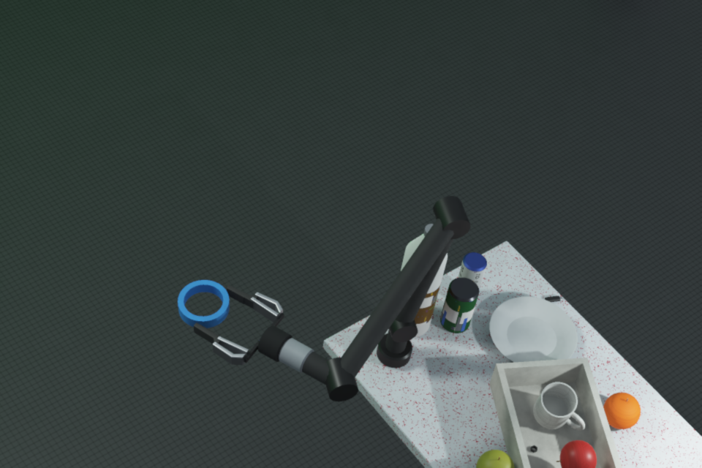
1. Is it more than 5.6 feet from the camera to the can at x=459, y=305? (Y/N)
Y
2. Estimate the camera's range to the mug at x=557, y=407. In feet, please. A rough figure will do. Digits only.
9
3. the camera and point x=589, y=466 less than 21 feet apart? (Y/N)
Y
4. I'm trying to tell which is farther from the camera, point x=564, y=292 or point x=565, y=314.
point x=564, y=292
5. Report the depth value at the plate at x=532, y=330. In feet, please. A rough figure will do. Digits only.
10
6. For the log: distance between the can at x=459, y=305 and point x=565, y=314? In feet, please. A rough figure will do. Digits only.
1
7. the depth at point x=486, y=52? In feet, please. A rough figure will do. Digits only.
15
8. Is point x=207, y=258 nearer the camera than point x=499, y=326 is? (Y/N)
N
